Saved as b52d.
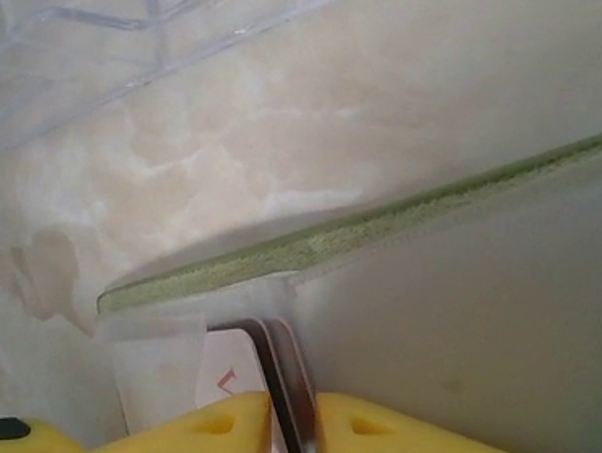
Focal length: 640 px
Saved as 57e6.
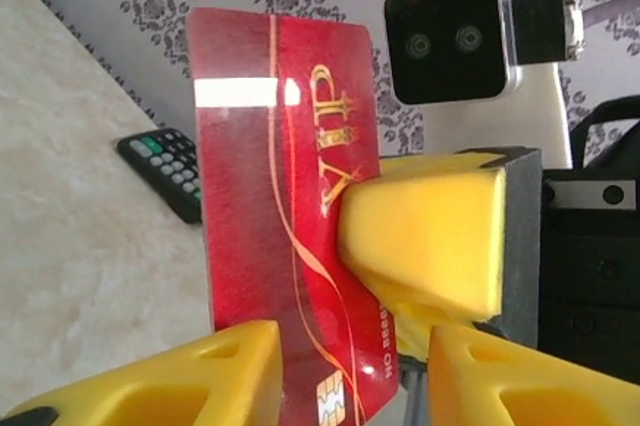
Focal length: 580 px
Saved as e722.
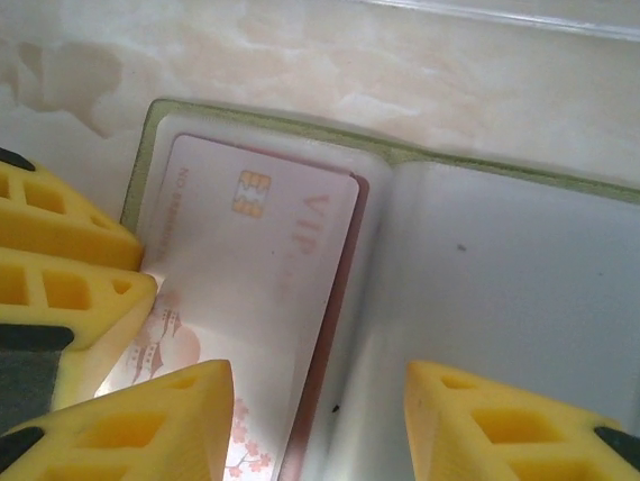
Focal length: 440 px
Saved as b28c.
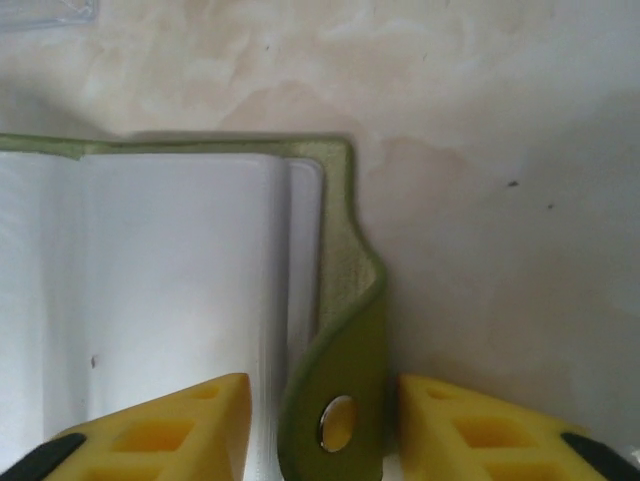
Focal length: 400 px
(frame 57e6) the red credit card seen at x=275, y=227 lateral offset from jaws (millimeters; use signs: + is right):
-14
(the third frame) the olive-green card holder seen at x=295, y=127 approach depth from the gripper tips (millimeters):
57
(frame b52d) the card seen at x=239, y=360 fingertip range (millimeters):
17
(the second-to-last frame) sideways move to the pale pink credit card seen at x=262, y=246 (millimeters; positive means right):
-15
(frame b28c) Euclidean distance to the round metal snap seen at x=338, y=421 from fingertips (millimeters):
19
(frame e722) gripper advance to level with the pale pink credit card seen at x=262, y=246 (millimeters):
33
